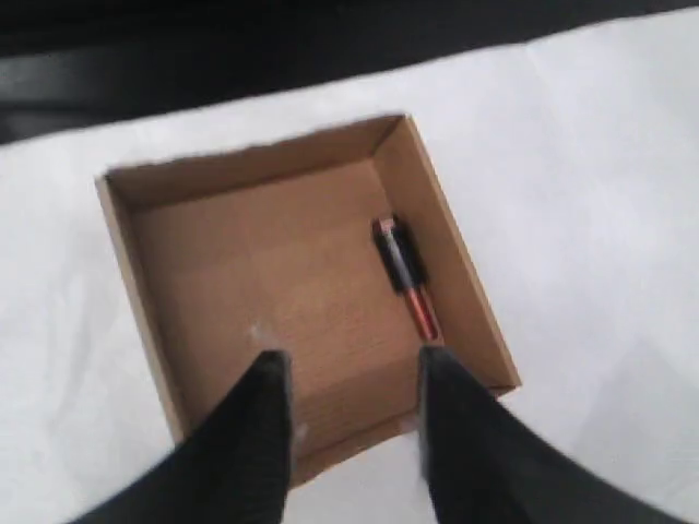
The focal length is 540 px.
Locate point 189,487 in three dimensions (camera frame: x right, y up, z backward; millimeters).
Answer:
(-20, -31, -69)

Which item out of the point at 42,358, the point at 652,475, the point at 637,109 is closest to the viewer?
the point at 42,358

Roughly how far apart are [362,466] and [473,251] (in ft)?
0.436

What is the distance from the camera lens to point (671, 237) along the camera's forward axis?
1.166ft

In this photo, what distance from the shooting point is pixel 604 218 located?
34.5cm

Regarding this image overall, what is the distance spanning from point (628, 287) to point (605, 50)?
16.8 centimetres

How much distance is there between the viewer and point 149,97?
0.949 ft

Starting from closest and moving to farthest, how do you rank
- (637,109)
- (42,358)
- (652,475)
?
(42,358) < (652,475) < (637,109)

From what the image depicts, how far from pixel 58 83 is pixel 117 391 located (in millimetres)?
158

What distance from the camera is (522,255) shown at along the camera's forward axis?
0.323 meters

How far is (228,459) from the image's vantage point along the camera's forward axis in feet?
0.247

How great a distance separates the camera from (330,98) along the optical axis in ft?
1.033

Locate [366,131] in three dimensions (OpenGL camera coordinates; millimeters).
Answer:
(8, 56, -279)

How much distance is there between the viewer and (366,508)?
265mm

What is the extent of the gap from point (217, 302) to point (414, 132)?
13.0 cm

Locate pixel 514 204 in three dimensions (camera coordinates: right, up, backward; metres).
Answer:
(0.101, 0.021, -0.331)

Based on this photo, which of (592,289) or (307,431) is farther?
(592,289)

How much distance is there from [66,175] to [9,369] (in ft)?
0.307

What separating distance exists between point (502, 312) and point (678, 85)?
22.6 centimetres

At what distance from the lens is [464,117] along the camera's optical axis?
0.338 m

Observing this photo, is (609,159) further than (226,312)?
Yes

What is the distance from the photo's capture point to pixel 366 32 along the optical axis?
1.107 ft

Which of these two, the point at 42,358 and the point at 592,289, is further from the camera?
the point at 592,289
